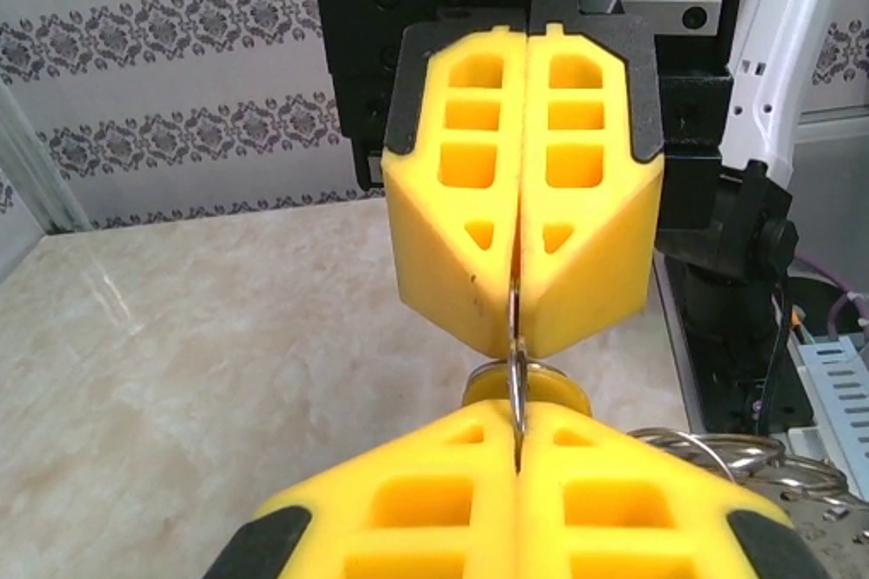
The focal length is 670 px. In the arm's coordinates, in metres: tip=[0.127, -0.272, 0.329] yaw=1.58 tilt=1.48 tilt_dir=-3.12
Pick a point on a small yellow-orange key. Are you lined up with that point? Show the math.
Small yellow-orange key: pixel (523, 381)
Spot straight below the gripper: below the picture
Gap right in the picture ≈ 0.001 m
Gap up in the picture ≈ 0.005 m
Picture right, in the arm's axes = (cos(yaw), sin(yaw)) = (cos(1.58), sin(1.58)) = (-0.009, 1.000)
Picture up, in the arm's axes = (-sin(yaw), cos(yaw)) = (-1.000, -0.009)
Move = gap right × picture right + gap up × picture up = 0.001 × (-0.009, 1.000) + 0.005 × (-1.000, -0.009) = (-0.005, 0.001) m
Goal = tip + move = (0.127, -0.272) + (-0.005, 0.001) = (0.122, -0.271) m
Length of the move = √((-0.005)² + 0.001²) = 0.005 m
Lined up (within 0.02 m)? 0.005 < 0.02, so yes
